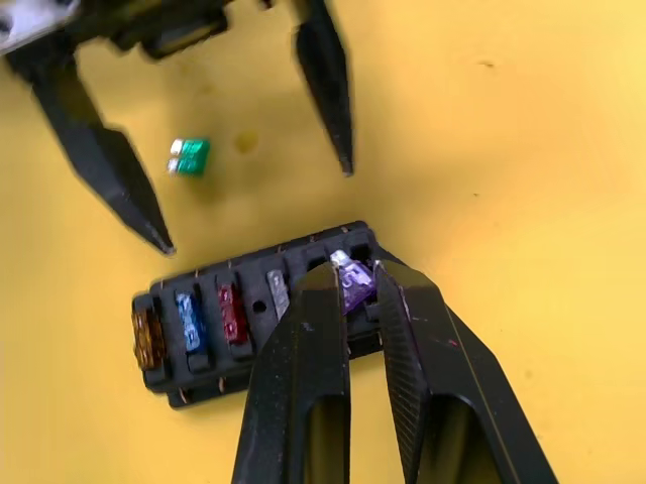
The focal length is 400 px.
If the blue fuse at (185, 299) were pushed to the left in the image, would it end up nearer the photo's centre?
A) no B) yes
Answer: A
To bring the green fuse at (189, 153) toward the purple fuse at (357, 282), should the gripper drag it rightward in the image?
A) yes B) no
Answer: A
